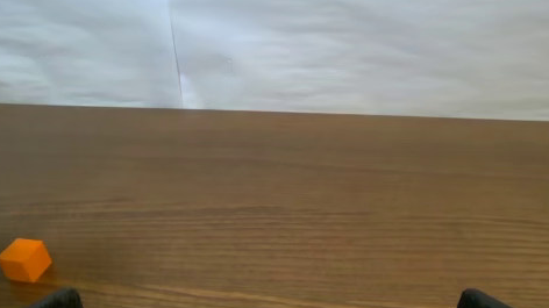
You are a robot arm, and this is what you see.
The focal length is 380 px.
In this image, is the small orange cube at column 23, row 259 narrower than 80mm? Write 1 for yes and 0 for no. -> 1
